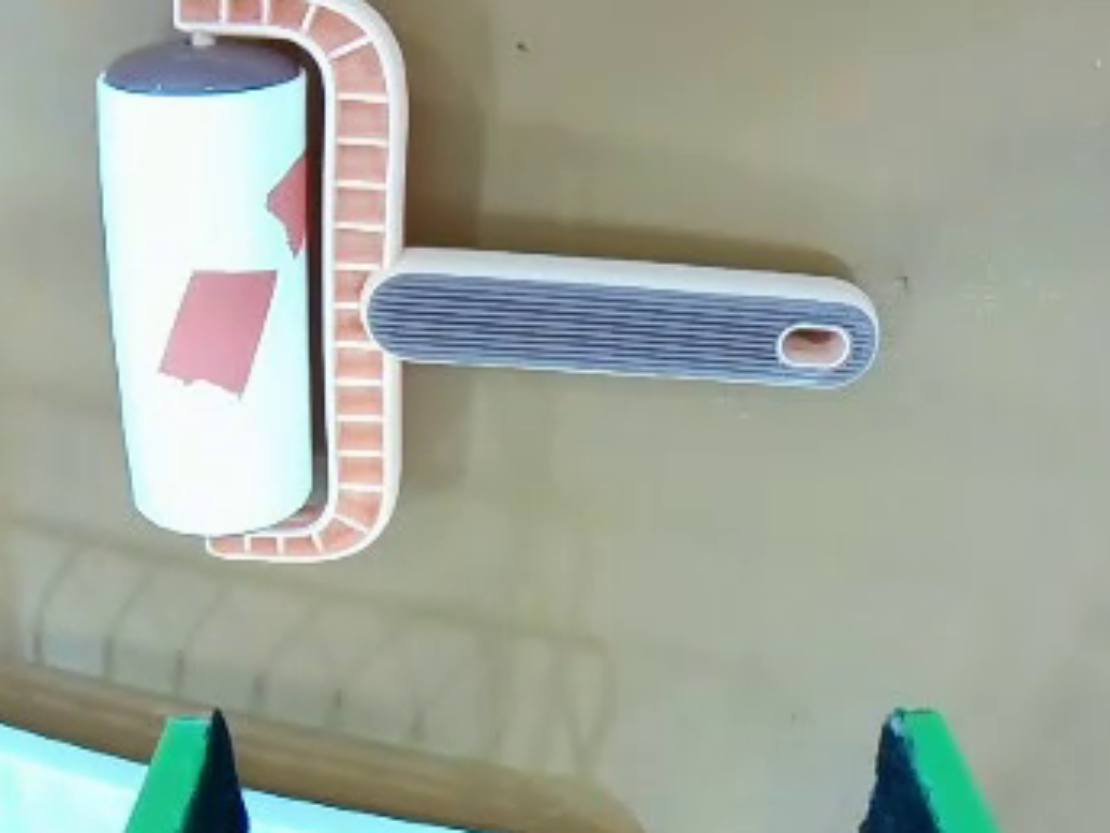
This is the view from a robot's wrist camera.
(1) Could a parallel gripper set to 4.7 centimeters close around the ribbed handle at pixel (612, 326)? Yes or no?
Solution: yes
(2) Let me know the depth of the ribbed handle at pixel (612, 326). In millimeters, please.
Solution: The ribbed handle at pixel (612, 326) sits about 249 millimeters away.
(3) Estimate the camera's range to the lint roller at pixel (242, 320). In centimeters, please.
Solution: Its depth is about 23.5 centimeters.
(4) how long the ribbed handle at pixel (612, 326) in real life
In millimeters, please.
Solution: 111 millimeters.
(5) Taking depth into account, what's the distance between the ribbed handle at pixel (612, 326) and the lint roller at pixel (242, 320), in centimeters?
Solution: It comes to 7.8 centimeters.
